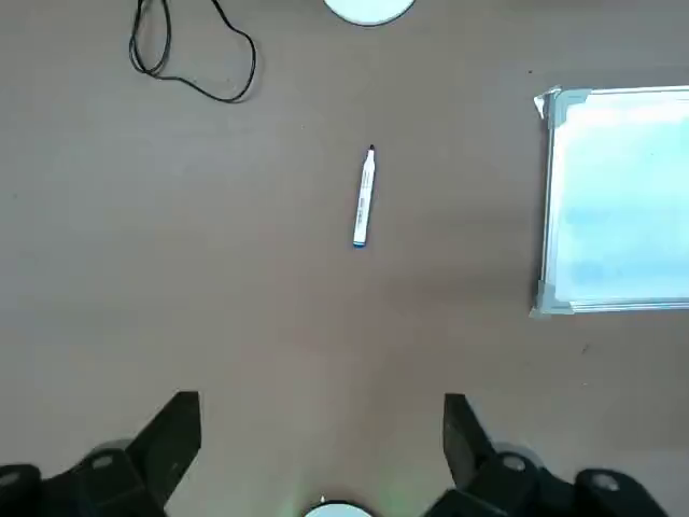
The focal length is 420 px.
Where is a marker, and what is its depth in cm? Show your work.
Position in the image: (369, 166)
Edge pixels: (358, 247), (371, 145)
Size in the image = √((371 - 358)² + (247 - 145)²) = 103 px
Real size ≈ 13.7 cm
Depth = focal length · real size / size in the image = 420 · 13.7 / 103 = 55.9 cm
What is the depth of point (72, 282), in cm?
60.4
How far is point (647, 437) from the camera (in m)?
0.635
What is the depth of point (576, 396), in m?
0.624
